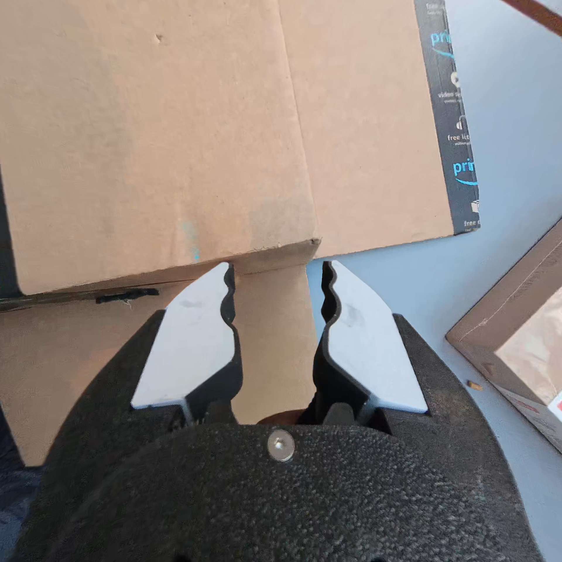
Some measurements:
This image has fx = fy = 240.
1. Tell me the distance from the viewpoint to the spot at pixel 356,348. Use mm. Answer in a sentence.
That's 77 millimeters.
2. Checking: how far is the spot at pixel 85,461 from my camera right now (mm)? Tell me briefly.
Approximately 50 millimeters.
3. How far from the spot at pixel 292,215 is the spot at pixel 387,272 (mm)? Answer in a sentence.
They're about 184 millimeters apart.
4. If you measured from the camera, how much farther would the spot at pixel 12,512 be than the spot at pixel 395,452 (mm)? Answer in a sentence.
The spot at pixel 12,512 sits 222 millimeters further back.
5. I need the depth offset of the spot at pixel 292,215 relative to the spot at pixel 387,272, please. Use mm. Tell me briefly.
Looks like -139 millimeters.
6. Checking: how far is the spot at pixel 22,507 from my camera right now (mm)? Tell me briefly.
About 278 millimeters from the camera.
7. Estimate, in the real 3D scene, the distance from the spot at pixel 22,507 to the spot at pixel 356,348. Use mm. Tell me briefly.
About 457 millimeters apart.
